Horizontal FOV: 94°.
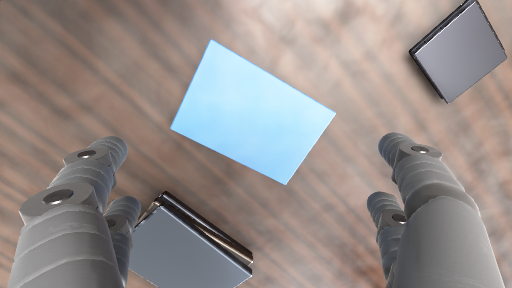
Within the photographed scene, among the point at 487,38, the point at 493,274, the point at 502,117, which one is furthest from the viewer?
the point at 502,117

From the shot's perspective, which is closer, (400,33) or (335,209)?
(400,33)

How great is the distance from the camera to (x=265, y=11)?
19.3cm

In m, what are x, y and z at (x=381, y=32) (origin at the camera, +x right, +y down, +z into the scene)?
(0.105, -0.094, 0.201)

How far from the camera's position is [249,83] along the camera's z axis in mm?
212

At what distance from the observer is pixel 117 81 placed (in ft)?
0.69

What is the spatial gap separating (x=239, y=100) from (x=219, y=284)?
8.06 inches

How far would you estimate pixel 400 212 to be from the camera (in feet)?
0.40

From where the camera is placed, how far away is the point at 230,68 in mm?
207

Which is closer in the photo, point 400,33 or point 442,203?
point 442,203

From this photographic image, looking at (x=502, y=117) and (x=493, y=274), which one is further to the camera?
(x=502, y=117)

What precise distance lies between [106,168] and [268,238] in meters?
0.23

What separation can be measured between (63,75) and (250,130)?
0.17 m

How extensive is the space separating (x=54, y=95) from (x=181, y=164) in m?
0.13

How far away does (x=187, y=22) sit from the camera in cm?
19.5

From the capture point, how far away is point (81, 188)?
0.07 metres

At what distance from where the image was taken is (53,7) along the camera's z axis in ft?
0.62

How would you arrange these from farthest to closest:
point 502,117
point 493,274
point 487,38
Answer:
point 502,117, point 487,38, point 493,274

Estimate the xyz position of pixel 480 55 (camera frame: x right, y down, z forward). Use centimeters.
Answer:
(18.5, -7.3, 19.8)

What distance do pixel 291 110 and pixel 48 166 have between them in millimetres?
248

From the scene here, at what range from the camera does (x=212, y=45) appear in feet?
0.65

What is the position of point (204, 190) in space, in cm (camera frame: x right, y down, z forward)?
(-5.5, 5.0, 25.6)

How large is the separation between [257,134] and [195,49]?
0.09 m
